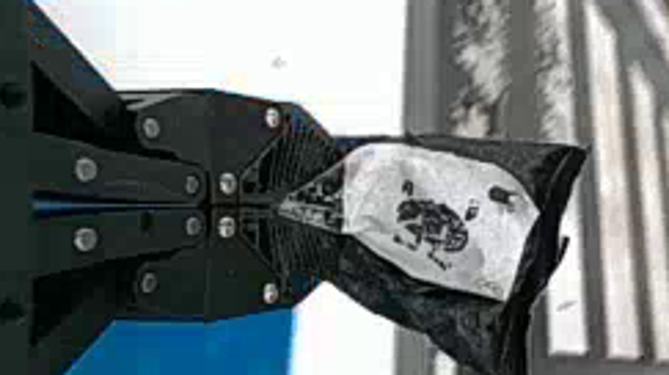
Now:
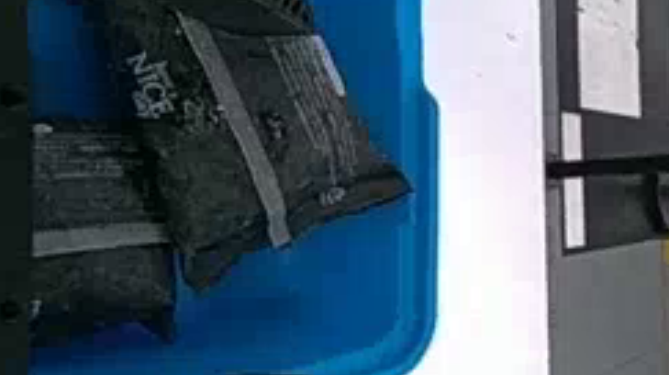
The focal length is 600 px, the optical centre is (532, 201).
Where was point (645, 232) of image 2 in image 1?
out of view
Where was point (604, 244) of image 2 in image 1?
out of view
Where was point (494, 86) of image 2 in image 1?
out of view
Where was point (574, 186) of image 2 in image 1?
out of view
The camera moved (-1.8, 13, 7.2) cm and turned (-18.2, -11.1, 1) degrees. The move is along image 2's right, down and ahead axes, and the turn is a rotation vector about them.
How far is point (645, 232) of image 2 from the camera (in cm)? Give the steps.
In image 1: out of view, so can't triangulate
Estimated depth ~ 218.9 cm
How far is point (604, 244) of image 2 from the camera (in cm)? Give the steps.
In image 1: out of view, so can't triangulate
Estimated depth ~ 195.0 cm
